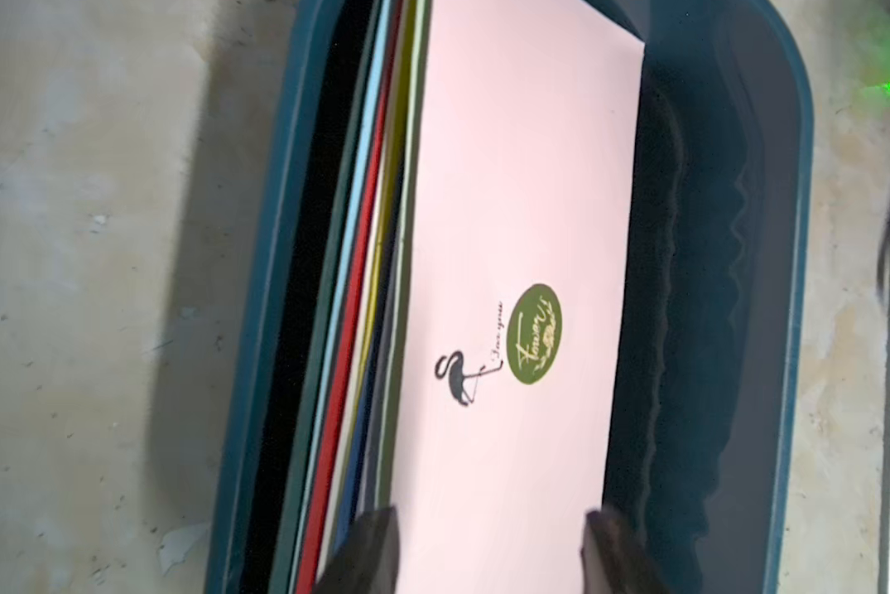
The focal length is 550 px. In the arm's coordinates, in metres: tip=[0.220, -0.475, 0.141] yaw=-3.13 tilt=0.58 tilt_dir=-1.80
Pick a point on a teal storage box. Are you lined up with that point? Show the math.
Teal storage box: pixel (703, 400)
Where the gripper would land: (466, 439)
Offset right in the picture ≈ 0.090 m
Offset up in the picture ≈ 0.000 m
Picture right, in the arm's axes = (cos(yaw), sin(yaw)) = (cos(-3.13), sin(-3.13)) = (-1.000, -0.012)
Picture up, in the arm's axes = (-sin(yaw), cos(yaw)) = (0.012, -1.000)
Move = offset right * picture right + offset up * picture up = 0.090 * (-1.000, -0.012) + 0.000 * (0.012, -1.000) = (-0.090, -0.001) m
Target = tip + move = (0.220, -0.475) + (-0.090, -0.001) = (0.130, -0.476) m
Length of the move = sqrt((-0.090)^2 + (-0.001)^2) = 0.090 m
Lined up (within 0.02 m)? 0.090 >= 0.02, so no
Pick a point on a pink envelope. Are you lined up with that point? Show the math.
Pink envelope: pixel (532, 65)
Where the gripper would land: (466, 439)
Offset right in the picture ≈ 0.021 m
Offset up in the picture ≈ 0.102 m
Picture right, in the arm's axes = (cos(yaw), sin(yaw)) = (cos(-3.13), sin(-3.13)) = (-1.000, -0.012)
Picture up, in the arm's axes = (-sin(yaw), cos(yaw)) = (0.012, -1.000)
Move = offset right * picture right + offset up * picture up = 0.021 * (-1.000, -0.012) + 0.102 * (0.012, -1.000) = (-0.020, -0.102) m
Target = tip + move = (0.220, -0.475) + (-0.020, -0.102) = (0.200, -0.577) m
Length of the move = sqrt((-0.020)^2 + (-0.102)^2) = 0.104 m
Lined up (within 0.02 m)? 0.104 >= 0.02, so no
